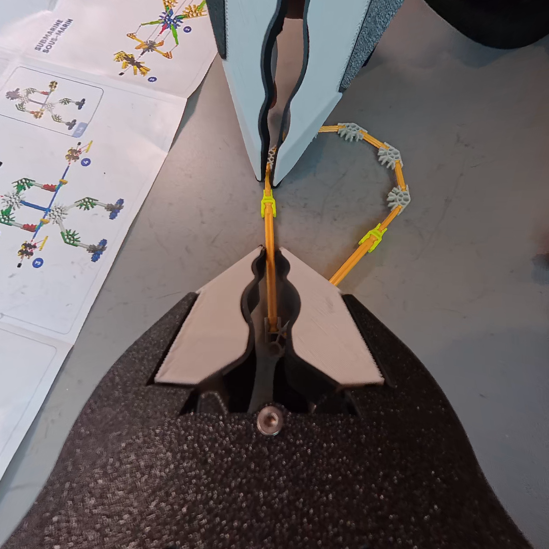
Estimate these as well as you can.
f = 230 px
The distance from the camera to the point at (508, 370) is 14.3 cm.
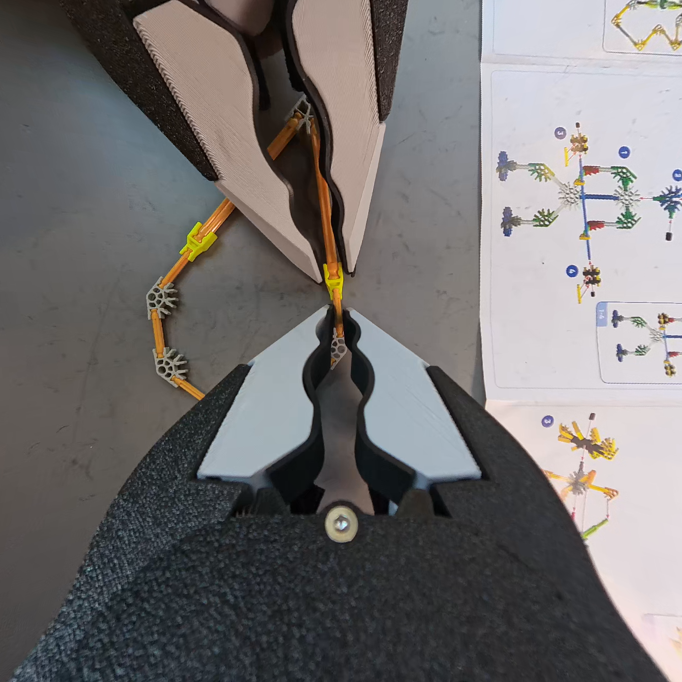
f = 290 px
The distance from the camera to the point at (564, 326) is 15.9 cm.
